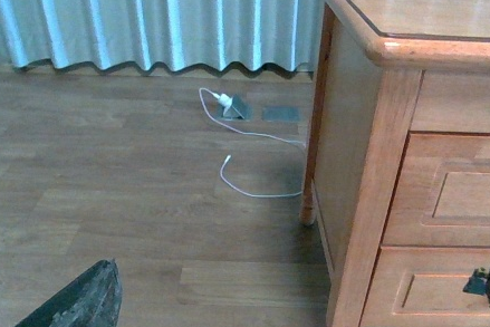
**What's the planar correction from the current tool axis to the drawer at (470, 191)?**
Right by 22.8 centimetres; down by 17.4 centimetres

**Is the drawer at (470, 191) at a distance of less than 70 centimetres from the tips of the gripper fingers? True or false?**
True

